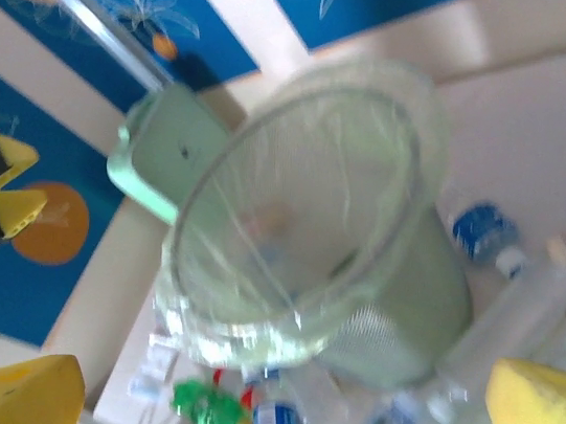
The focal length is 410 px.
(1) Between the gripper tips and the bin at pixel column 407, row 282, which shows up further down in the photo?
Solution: the gripper tips
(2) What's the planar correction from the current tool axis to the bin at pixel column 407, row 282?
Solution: right by 10.6cm, then down by 12.6cm
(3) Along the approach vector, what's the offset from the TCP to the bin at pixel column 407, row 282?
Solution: about 22.5cm
